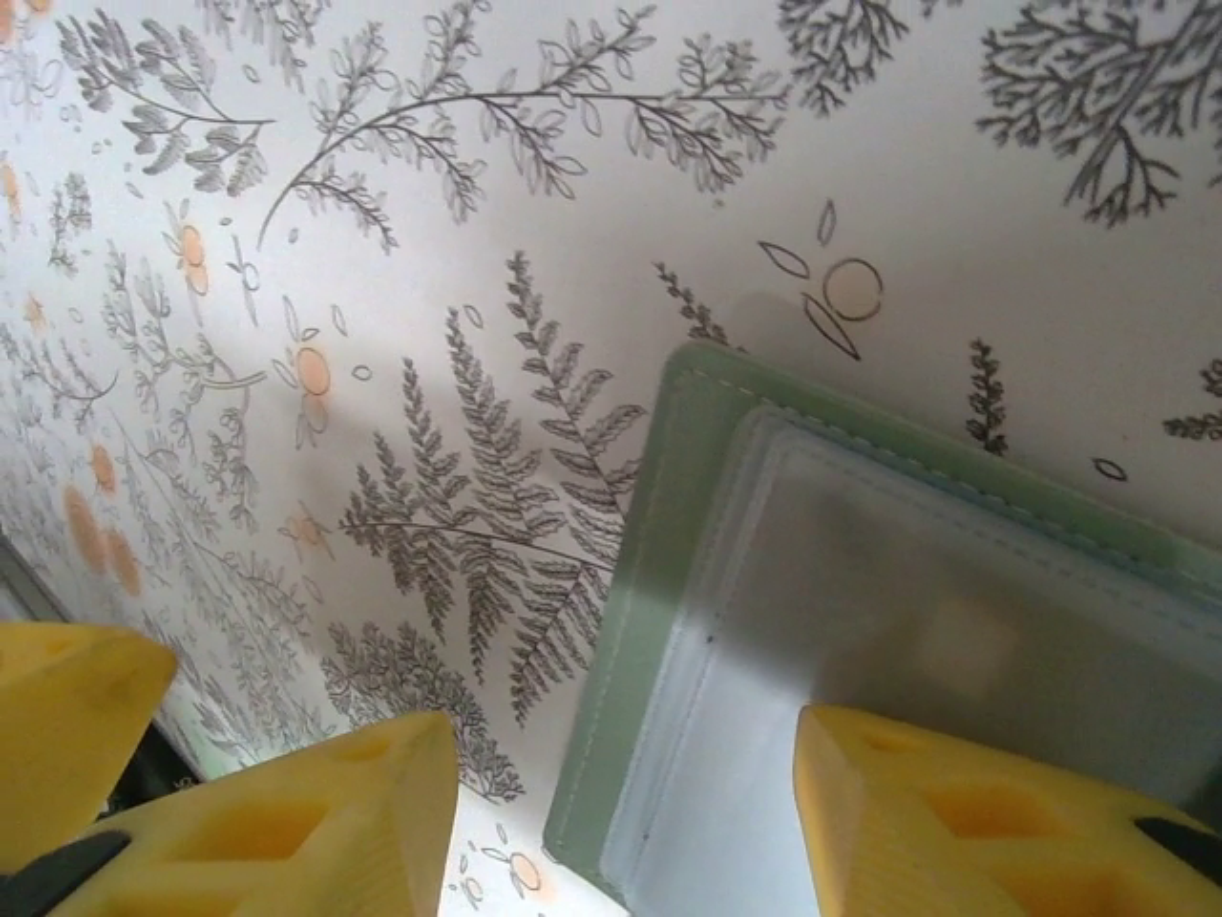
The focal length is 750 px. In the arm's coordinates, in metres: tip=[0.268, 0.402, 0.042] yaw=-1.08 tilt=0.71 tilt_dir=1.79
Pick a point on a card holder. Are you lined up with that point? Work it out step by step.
Card holder: pixel (650, 574)
Spot straight below the gripper: (729, 661)
Error right in the image ≈ -0.015 m
Error up in the image ≈ 0.010 m
Image right, in the arm's axes = (cos(yaw), sin(yaw)) = (cos(-1.08), sin(-1.08)) = (0.471, -0.882)
Image up, in the arm's axes = (-sin(yaw), cos(yaw)) = (0.882, 0.471)
Move = error right * image right + error up * image up = -0.015 * (0.471, -0.882) + 0.010 * (0.882, 0.471) = (0.002, 0.018) m
New position = tip + move = (0.268, 0.402) + (0.002, 0.018) = (0.270, 0.420) m
Distance to move = sqrt(0.002^2 + 0.018^2) = 0.018 m
Lined up (within 0.02 m)? 0.018 < 0.02, so yes
